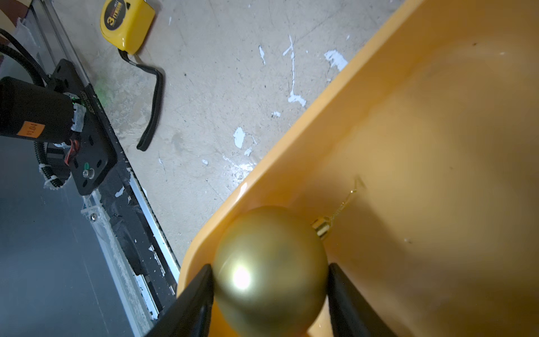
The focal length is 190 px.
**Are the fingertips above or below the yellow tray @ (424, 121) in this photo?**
In the photo, the fingertips are below the yellow tray @ (424, 121).

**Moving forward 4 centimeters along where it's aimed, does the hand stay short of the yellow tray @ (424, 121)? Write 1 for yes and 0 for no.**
1

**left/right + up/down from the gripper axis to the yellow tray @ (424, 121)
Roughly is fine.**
The offset is 10 centimeters to the right and 6 centimeters up.

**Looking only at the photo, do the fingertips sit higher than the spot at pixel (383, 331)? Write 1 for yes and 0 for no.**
1.

